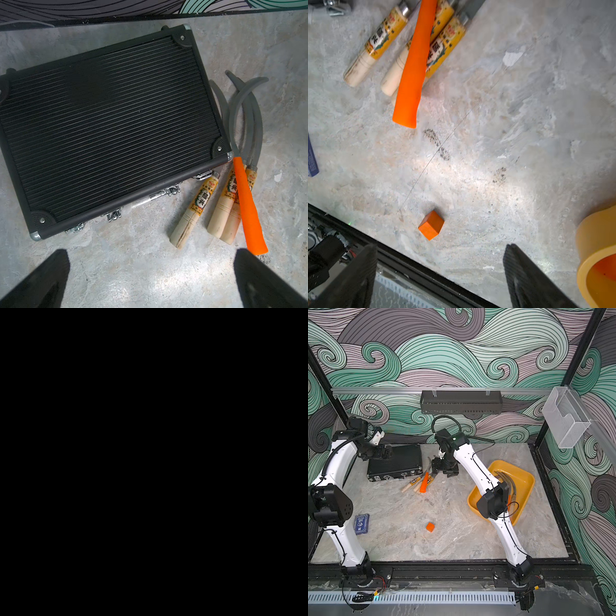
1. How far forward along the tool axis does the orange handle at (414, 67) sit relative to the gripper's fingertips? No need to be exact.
About 6 in, forward only.
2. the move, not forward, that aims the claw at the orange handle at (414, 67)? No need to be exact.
Move the gripper 1 in left and 3 in up.
